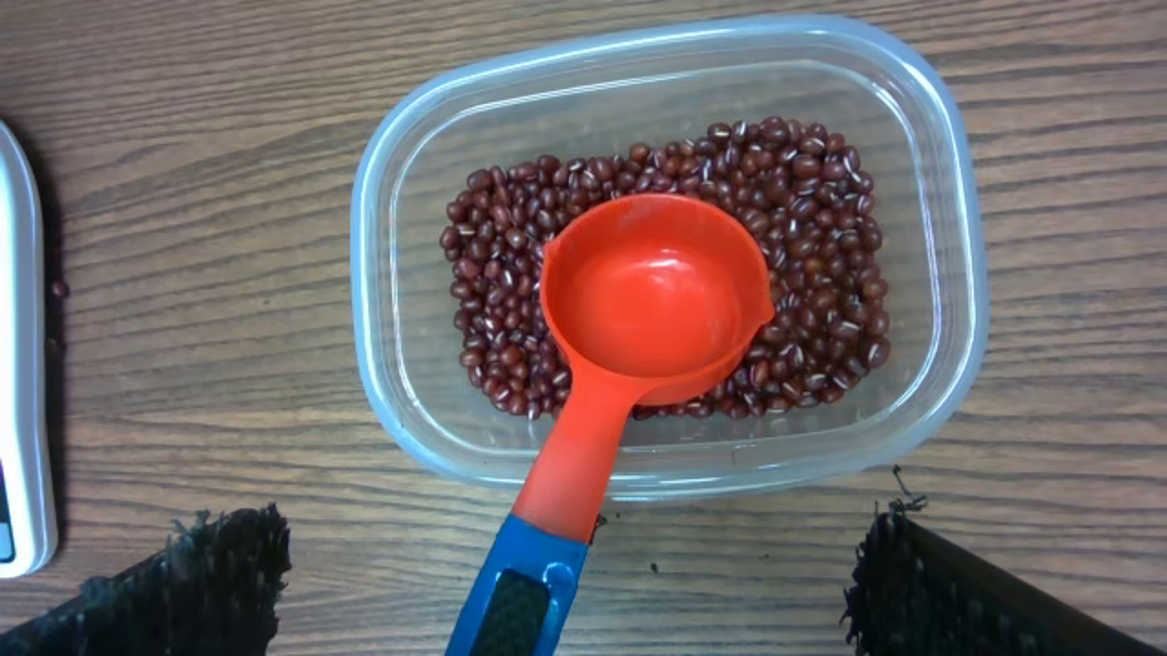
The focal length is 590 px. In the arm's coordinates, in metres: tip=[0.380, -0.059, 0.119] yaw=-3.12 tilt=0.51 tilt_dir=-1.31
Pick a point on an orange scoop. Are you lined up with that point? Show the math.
Orange scoop: pixel (653, 294)
Going straight down, the gripper lands at: (604, 486)
Offset right in the picture: about 0.011 m
Offset up in the picture: about 0.051 m
Picture right, in the arm's axes = (cos(yaw), sin(yaw)) = (cos(-3.12), sin(-3.12)) = (-1.000, -0.022)
Picture up, in the arm's axes = (-sin(yaw), cos(yaw)) = (0.022, -1.000)
Move = offset right * picture right + offset up * picture up = 0.011 * (-1.000, -0.022) + 0.051 * (0.022, -1.000) = (-0.010, -0.051) m
New position = tip + move = (0.380, -0.059) + (-0.010, -0.051) = (0.370, -0.110) m
Length of the move = sqrt((-0.010)^2 + (-0.051)^2) = 0.052 m
Lined up (within 0.02 m)? 0.052 >= 0.02, so no
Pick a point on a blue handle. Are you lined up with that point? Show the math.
Blue handle: pixel (533, 565)
Going straight down, the gripper lands at: (604, 486)
Offset right in the picture: about -0.015 m
Offset up in the picture: about -0.017 m
Picture right, in the arm's axes = (cos(yaw), sin(yaw)) = (cos(-3.12), sin(-3.12)) = (-1.000, -0.022)
Picture up, in the arm's axes = (-sin(yaw), cos(yaw)) = (0.022, -1.000)
Move = offset right * picture right + offset up * picture up = -0.015 * (-1.000, -0.022) + (-0.017) * (0.022, -1.000) = (0.015, 0.017) m
New position = tip + move = (0.380, -0.059) + (0.015, 0.017) = (0.395, -0.042) m
Length of the move = sqrt(0.015^2 + 0.017^2) = 0.023 m
Lined up (within 0.02 m)? 0.023 >= 0.02, so no
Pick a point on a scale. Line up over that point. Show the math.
Scale: pixel (26, 485)
Going straight down, the gripper lands at: (604, 486)
Offset right in the picture: about -0.244 m
Offset up in the picture: about -0.022 m
Picture right, in the arm's axes = (cos(yaw), sin(yaw)) = (cos(-3.12), sin(-3.12)) = (-1.000, -0.022)
Picture up, in the arm's axes = (-sin(yaw), cos(yaw)) = (0.022, -1.000)
Move = offset right * picture right + offset up * picture up = -0.244 * (-1.000, -0.022) + (-0.022) * (0.022, -1.000) = (0.244, 0.027) m
New position = tip + move = (0.380, -0.059) + (0.244, 0.027) = (0.624, -0.032) m
Length of the move = sqrt(0.244^2 + 0.027^2) = 0.245 m
Already lined up (within 0.02 m)? 0.245 >= 0.02, so no
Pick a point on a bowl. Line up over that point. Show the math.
Bowl: pixel (577, 99)
Going straight down, the gripper lands at: (604, 486)
Offset right in the picture: about -0.010 m
Offset up in the picture: about 0.103 m
Picture right, in the arm's axes = (cos(yaw), sin(yaw)) = (cos(-3.12), sin(-3.12)) = (-1.000, -0.022)
Picture up, in the arm's axes = (-sin(yaw), cos(yaw)) = (0.022, -1.000)
Move = offset right * picture right + offset up * picture up = -0.010 * (-1.000, -0.022) + 0.103 * (0.022, -1.000) = (0.012, -0.103) m
New position = tip + move = (0.380, -0.059) + (0.012, -0.103) = (0.392, -0.162) m
Length of the move = sqrt(0.012^2 + (-0.103)^2) = 0.104 m
Already lined up (within 0.02 m)? 0.104 >= 0.02, so no
